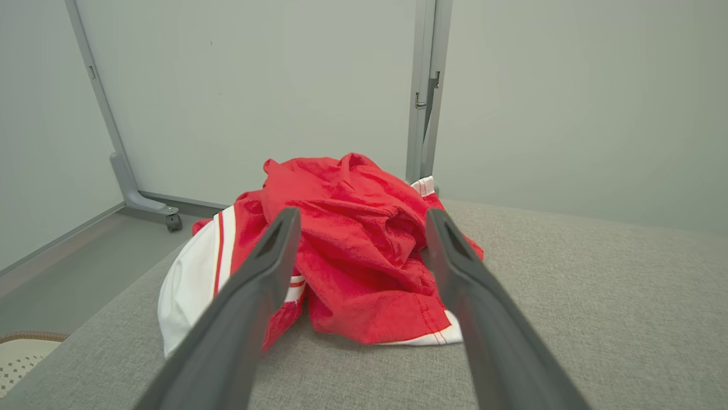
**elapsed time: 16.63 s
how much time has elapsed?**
16.63 s

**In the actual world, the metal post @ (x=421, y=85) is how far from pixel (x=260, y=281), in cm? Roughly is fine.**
62 centimeters

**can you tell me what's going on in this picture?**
a crumpled red and white piece of clothing is lying on a grey fabric surface in front of two gripper fingers, with pale panels on metal frames behind it.

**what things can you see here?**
a red and white garment, a grey fabric surface, two grey gripper fingers, pale panels with metal frames, a caster wheel and part of a perforated cream object.

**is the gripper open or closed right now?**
it's open, with a gap between the two fingers.

